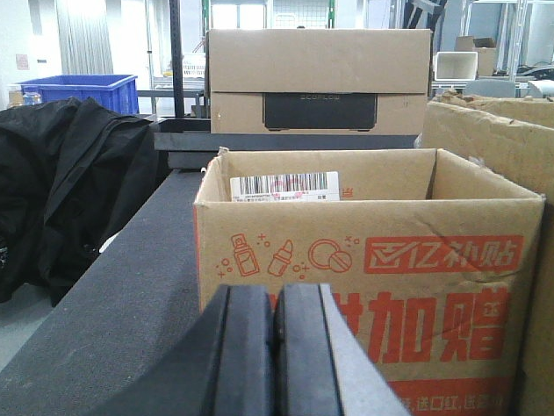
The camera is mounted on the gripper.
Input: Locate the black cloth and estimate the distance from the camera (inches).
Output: <74, 182>, 38.5 inches
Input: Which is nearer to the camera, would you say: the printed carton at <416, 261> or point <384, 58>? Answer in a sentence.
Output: The printed carton at <416, 261> and point <384, 58> differ in depth, and the closer of them is the printed carton at <416, 261>.
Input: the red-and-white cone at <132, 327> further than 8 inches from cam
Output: There isn't a red-and-white cone in this view.
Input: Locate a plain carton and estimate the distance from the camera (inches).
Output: <495, 139>, 12.2 inches
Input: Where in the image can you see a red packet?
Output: No red packet in view, so I can't say.
